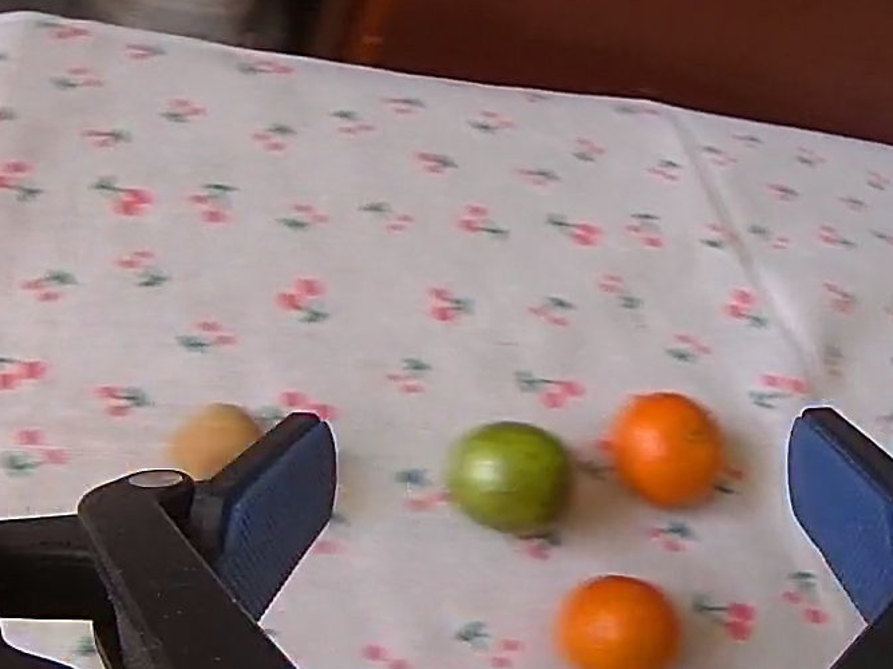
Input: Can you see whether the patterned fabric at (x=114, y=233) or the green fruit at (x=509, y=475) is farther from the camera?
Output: the patterned fabric
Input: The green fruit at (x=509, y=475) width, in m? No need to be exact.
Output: ~0.03 m
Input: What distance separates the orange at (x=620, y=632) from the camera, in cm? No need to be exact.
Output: ~22 cm
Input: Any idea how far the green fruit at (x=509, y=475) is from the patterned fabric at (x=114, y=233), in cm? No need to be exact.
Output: ~14 cm
